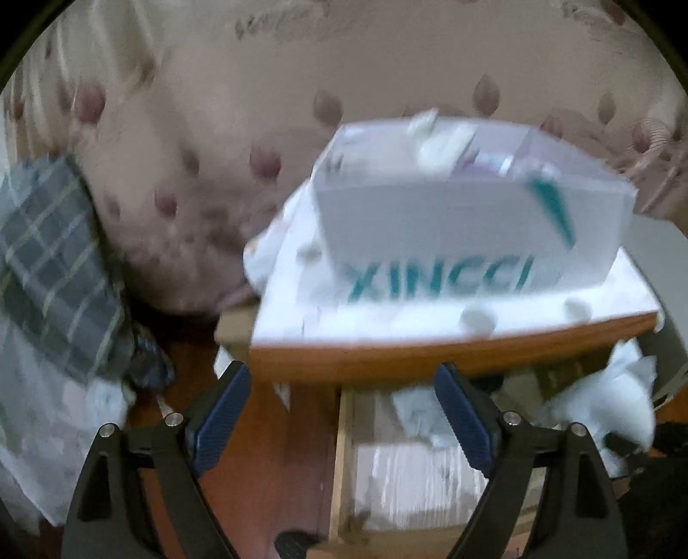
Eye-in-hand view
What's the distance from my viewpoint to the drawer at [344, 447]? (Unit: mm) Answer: 280mm.
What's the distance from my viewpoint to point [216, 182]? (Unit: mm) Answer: 463mm.
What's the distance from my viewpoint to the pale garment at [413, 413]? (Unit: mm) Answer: 330mm.
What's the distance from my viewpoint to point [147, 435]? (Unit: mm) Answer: 56mm.
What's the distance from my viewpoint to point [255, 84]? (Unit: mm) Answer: 345mm.
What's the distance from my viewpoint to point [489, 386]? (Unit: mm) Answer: 318mm.
